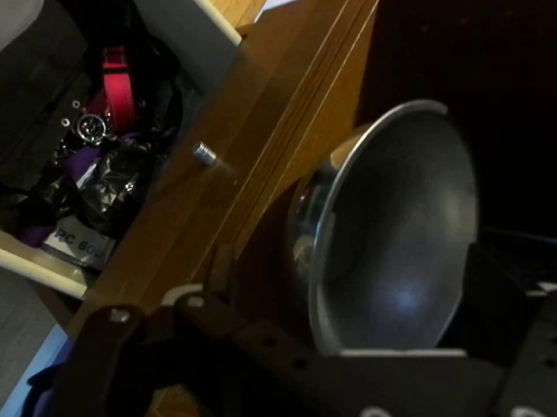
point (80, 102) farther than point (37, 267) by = 0.12 m
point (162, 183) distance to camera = 0.38 m
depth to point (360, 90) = 0.34 m
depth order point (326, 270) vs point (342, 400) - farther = Point (326, 270)
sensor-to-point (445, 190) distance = 0.35 m
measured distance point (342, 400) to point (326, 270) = 0.28 m
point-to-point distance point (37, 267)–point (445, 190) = 0.34 m
